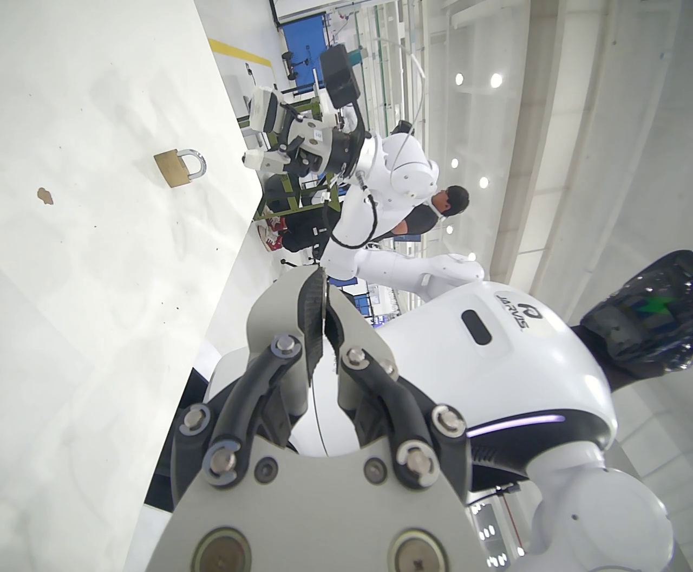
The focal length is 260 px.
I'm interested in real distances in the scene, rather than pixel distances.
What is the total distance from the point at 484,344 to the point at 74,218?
1.614 feet

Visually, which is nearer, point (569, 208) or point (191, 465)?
point (191, 465)

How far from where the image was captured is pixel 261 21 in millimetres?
3752

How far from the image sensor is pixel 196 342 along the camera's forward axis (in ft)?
1.19

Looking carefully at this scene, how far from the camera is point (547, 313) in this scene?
36.9 cm

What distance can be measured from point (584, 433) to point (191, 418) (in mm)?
421

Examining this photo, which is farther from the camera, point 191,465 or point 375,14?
point 375,14

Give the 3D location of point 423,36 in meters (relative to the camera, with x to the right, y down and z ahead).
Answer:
(1.538, -4.056, 3.877)

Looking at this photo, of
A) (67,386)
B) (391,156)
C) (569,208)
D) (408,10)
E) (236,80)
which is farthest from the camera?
(408,10)

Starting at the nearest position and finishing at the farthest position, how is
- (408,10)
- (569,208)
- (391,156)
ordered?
(391,156) < (569,208) < (408,10)

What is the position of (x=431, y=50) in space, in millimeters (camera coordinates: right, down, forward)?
(1696, -3887, 3974)

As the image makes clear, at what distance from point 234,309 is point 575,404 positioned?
1757 millimetres

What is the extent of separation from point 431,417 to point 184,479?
0.07 metres

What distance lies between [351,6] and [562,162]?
14.976 feet

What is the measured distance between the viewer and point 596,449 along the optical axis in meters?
0.27

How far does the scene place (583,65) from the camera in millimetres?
2244

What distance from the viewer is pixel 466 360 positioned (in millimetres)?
359

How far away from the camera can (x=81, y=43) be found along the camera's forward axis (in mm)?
230

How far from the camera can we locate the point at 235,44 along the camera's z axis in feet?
8.32

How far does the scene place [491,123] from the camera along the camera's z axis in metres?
3.80

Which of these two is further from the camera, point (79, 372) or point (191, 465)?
point (79, 372)

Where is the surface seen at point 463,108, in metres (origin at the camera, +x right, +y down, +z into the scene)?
(2.283, -3.053, 4.194)

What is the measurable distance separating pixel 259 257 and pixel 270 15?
5211 mm
